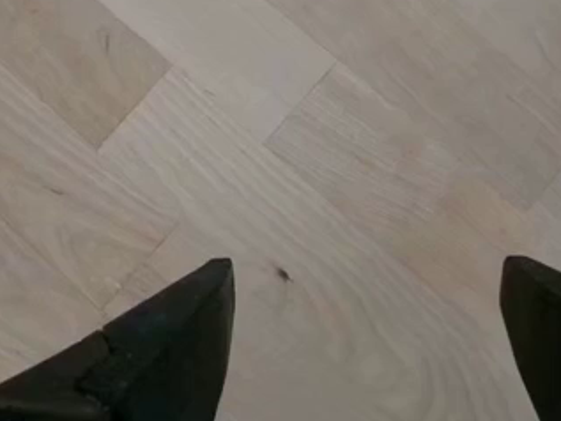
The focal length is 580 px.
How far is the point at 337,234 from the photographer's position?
234 mm

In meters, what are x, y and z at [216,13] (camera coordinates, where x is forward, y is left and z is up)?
(0.243, 0.027, 0.084)

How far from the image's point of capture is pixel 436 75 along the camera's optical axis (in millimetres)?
235

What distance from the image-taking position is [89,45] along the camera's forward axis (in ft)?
0.81

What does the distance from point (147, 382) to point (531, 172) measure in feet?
0.67

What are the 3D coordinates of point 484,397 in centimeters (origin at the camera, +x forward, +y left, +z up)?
(22.7, -8.1, -7.4)

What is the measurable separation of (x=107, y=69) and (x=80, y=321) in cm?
10.5

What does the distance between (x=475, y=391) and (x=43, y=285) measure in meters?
0.18

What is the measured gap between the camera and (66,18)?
24.7 cm

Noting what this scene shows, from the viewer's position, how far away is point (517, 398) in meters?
0.23

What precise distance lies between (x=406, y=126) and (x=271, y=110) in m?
0.06

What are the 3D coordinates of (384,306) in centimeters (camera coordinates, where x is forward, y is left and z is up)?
(23.2, -4.2, -3.8)

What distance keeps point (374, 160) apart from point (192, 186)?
76 mm

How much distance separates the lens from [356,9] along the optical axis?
239mm

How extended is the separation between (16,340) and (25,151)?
78mm

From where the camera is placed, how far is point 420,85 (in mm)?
235

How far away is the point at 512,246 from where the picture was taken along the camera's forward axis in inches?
9.03

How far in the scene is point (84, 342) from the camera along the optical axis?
0.07 metres
